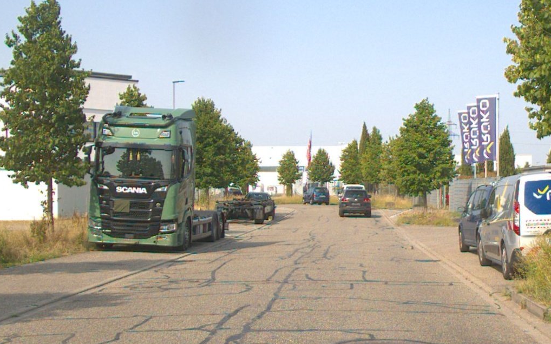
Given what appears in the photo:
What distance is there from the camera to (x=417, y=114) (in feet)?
140

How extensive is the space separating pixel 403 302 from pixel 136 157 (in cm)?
1328

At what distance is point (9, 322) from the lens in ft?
36.7

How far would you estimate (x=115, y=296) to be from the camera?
45.5 ft

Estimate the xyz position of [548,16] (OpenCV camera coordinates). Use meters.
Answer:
(3.47, -1.89, 10.86)

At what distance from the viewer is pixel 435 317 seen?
1064 centimetres

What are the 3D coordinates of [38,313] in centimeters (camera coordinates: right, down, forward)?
(-314, 180, 1200)

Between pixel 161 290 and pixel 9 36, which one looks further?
pixel 9 36

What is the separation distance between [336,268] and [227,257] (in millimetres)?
4808

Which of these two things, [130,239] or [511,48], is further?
[130,239]

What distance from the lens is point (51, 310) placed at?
480 inches

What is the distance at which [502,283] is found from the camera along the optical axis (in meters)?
14.2

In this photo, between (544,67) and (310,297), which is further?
(310,297)

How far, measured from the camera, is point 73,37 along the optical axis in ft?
78.0

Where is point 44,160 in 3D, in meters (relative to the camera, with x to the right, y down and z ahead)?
(-5.97, -0.27, 23.46)

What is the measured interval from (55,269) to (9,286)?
3306mm

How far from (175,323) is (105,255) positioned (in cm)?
1273

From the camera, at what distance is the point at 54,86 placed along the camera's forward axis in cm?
2295

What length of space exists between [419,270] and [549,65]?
7735mm

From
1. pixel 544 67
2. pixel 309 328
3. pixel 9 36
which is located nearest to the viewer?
pixel 309 328

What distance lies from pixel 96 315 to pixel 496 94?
3352 cm

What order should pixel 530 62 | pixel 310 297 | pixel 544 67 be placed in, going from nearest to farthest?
pixel 544 67 → pixel 530 62 → pixel 310 297

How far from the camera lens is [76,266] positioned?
19.0 metres
